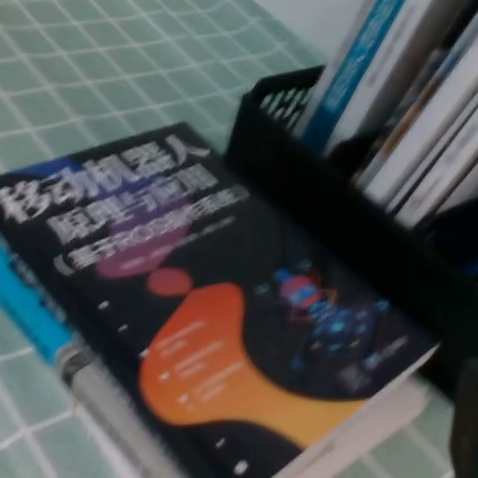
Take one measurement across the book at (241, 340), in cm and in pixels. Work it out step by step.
Physical size ~ 23.0 cm
Edges: (55, 161), (348, 442)
Size in the image = sqrt((348 - 55)**2 + (442 - 161)**2) = 406 px
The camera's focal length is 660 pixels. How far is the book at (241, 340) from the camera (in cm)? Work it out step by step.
Distance from the camera = focal length * physical size / size in the image = 660 * 23.0 / 406 = 37.4 cm
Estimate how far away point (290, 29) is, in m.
0.68
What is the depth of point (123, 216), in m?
0.38
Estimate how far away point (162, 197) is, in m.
0.40
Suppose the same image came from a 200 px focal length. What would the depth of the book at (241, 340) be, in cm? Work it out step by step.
Distance from the camera = focal length * physical size / size in the image = 200 * 23.0 / 406 = 11.3 cm
